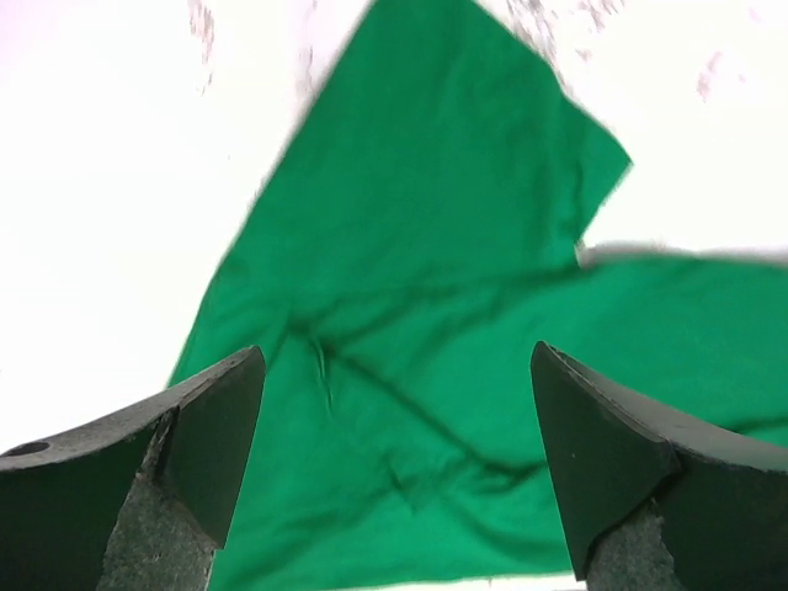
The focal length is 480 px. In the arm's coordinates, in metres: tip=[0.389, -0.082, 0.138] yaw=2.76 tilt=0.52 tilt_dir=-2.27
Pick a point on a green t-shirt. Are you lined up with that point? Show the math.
Green t-shirt: pixel (398, 270)
Where the gripper would land: (356, 246)
Offset right in the image: about 0.023 m
Offset up in the image: about -0.015 m
Image right, in the arm's axes = (cos(yaw), sin(yaw)) = (cos(2.76), sin(2.76)) = (-0.928, 0.372)
Image up, in the arm's axes = (-sin(yaw), cos(yaw)) = (-0.372, -0.928)
Move = offset right * image right + offset up * image up = 0.023 * (-0.928, 0.372) + (-0.015) * (-0.372, -0.928) = (-0.016, 0.022) m
Goal = tip + move = (0.389, -0.082) + (-0.016, 0.022) = (0.373, -0.060) m
Length of the move = sqrt((-0.016)^2 + 0.022^2) = 0.027 m
Lined up (within 0.02 m)? 0.027 >= 0.02, so no
